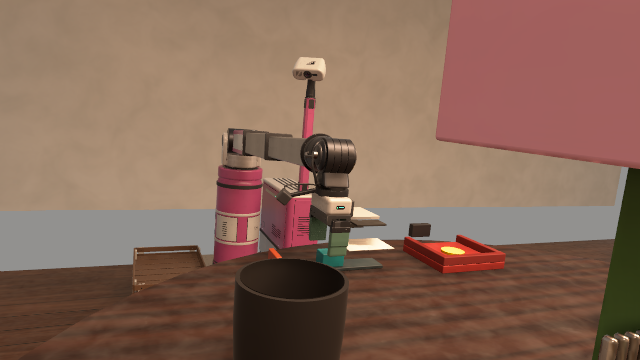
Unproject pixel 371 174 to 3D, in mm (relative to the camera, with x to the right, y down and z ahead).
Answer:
(622, -66, 5246)

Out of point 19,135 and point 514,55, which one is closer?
point 514,55

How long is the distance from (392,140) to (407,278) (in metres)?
4.467

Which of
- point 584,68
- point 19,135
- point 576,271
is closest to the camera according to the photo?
point 584,68

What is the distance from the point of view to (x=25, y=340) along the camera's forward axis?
1.908m

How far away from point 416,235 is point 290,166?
3.714 meters

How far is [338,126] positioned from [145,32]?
2.193 meters

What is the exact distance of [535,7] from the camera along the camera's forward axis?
0.151m

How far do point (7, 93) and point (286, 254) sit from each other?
12.761 ft

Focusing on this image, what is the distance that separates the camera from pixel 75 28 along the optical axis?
3846 mm

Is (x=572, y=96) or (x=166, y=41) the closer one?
(x=572, y=96)

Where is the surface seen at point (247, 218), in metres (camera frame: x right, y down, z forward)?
(-0.355, 0.188, 2.128)

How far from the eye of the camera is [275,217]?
223.3 centimetres

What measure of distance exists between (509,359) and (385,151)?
470.5 cm

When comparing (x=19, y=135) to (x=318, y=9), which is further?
(x=318, y=9)

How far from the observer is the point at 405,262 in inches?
40.15

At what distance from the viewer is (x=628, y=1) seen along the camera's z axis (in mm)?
122

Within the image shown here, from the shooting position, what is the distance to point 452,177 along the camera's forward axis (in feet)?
18.768

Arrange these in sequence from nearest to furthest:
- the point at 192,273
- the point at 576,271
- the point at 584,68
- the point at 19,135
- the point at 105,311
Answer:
1. the point at 584,68
2. the point at 105,311
3. the point at 192,273
4. the point at 576,271
5. the point at 19,135

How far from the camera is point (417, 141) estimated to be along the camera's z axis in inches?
213.23

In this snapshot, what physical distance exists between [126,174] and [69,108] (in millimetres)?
764

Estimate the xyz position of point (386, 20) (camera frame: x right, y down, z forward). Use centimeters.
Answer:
(76.1, -182.5, 497.4)

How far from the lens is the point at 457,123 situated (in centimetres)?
18.7
